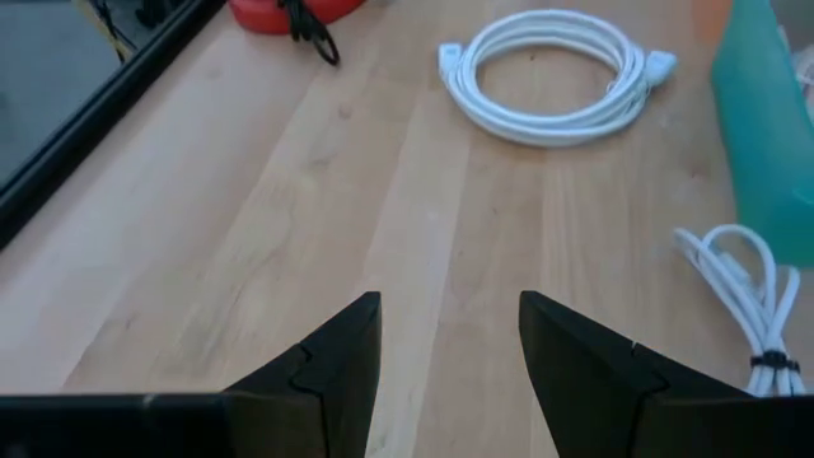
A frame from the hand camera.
**Question:** Do I correct left or right to get aligned with the teal bin @ x=767, y=129?
**Answer:** Right

**Question:** Tell me whether the teal bin @ x=767, y=129 is above or below the gripper axis in the wrist view, and how far. (in centimeters)
**Answer:** 3.5 cm up

**Question:** How deep is the teal bin @ x=767, y=129 relative to the fingertips, in the gripper's pointing direction? (in centimeters)
**Answer:** About 10.6 cm

